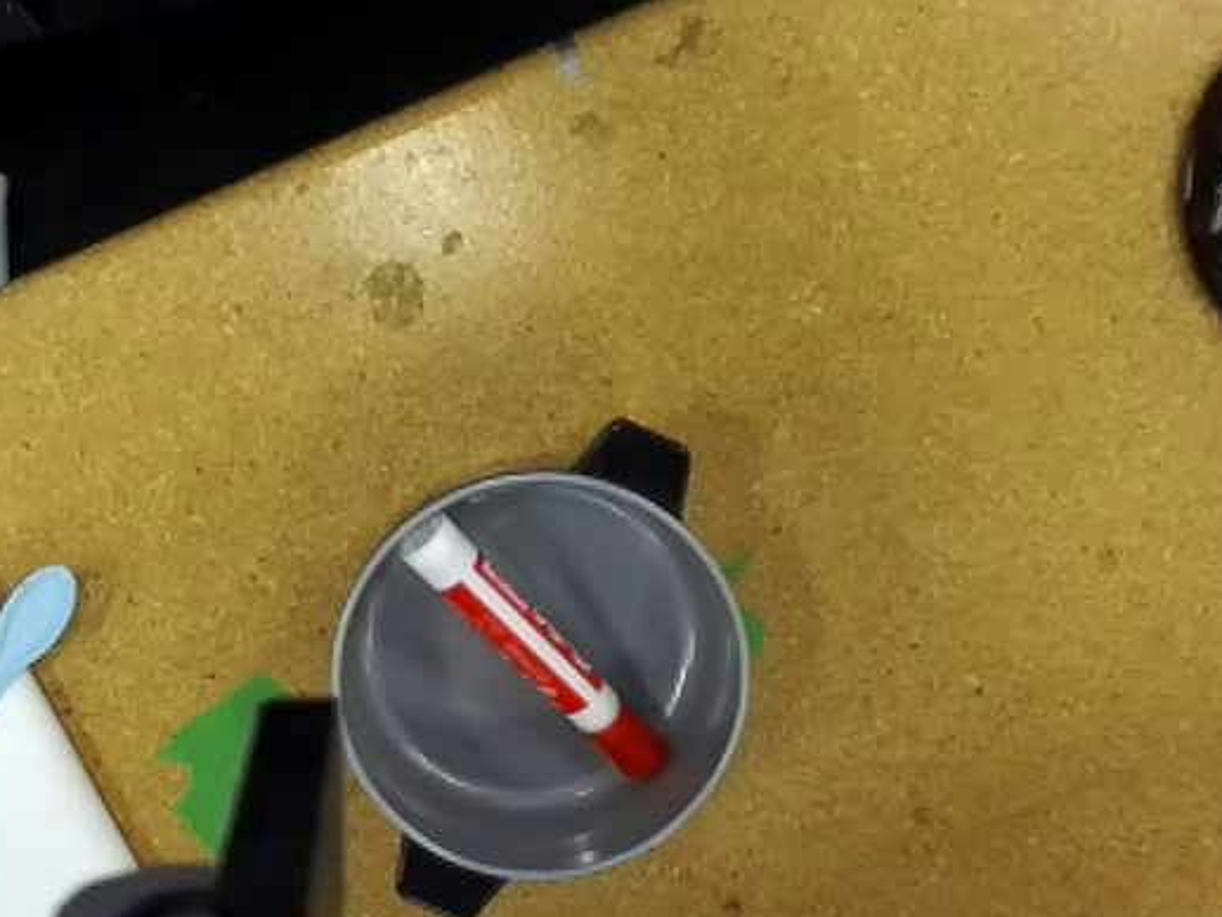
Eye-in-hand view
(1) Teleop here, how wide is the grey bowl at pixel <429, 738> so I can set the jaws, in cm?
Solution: Approximately 13.3 centimetres.
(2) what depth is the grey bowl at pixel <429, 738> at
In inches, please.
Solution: It's 22.6 inches away.
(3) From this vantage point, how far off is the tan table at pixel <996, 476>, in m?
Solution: 0.570 metres, roughly.
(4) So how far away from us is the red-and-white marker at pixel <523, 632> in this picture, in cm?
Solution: It's roughly 52.2 centimetres from the lens.
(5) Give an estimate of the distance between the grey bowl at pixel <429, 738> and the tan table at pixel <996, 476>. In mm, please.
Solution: My estimate is 206 millimetres.
